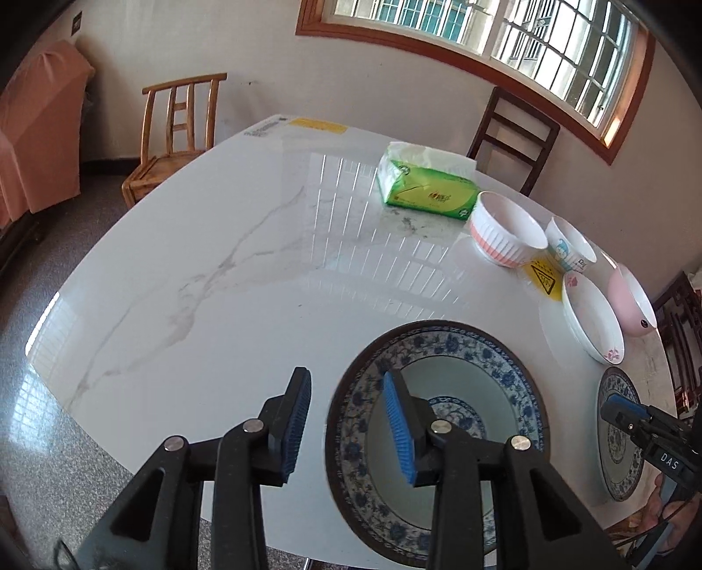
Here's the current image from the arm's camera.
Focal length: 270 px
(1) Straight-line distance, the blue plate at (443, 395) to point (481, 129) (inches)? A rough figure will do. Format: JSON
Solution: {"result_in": 43}
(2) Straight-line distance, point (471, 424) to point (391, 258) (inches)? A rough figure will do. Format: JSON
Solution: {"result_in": 7}
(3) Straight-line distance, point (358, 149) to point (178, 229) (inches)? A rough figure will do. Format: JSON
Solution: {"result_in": 14}
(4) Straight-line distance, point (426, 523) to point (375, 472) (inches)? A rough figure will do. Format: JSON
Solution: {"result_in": 2}
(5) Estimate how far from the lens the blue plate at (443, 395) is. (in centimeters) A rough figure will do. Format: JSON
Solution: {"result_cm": 20}
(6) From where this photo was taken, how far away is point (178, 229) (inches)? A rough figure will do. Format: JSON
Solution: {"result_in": 10}
